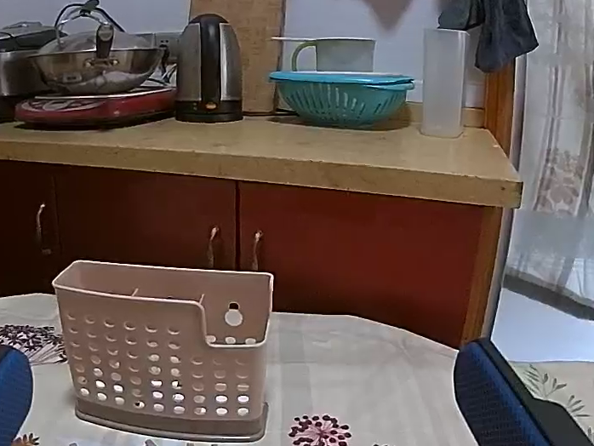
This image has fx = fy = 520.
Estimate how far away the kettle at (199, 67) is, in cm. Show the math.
True size ~ 13.6 cm
Edge pixels: (177, 67), (241, 67)
Size in the image = 241 - 177 = 64 px
Distance from the camera = focal length * true size / size in the image = 520 * 13.6 / 64 = 110.5 cm
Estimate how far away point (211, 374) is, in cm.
42.0
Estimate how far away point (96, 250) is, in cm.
91.5
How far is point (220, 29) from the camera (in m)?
1.035
